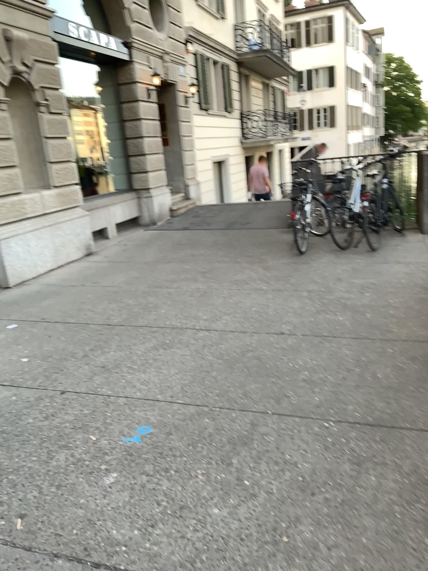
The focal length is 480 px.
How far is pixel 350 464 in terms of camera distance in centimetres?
219

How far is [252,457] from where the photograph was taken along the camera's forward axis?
7.48ft

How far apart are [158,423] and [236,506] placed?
0.75 metres

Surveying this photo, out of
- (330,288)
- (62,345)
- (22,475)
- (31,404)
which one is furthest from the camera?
(330,288)

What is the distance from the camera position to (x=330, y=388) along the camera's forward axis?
9.37 ft

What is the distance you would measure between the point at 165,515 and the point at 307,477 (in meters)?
0.64

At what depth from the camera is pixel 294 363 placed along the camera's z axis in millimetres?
3205

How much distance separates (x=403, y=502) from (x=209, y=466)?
2.78 feet

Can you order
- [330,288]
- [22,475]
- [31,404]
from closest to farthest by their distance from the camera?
1. [22,475]
2. [31,404]
3. [330,288]

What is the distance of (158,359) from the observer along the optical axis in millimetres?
3424

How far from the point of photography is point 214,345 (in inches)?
141

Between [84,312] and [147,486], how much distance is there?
2.65 metres

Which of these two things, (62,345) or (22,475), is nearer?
(22,475)

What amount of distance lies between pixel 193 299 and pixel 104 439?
7.62 feet

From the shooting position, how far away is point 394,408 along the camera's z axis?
261cm

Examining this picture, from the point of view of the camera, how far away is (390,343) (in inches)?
134

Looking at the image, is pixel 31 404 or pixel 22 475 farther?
pixel 31 404

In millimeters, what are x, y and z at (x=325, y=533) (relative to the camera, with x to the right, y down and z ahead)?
(421, 949, 1816)

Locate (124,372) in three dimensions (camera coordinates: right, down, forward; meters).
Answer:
(-0.61, 0.60, 3.24)

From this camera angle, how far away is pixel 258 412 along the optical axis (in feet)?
8.69

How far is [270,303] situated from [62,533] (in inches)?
112

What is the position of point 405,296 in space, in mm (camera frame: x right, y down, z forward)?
(1725, 116, 4312)
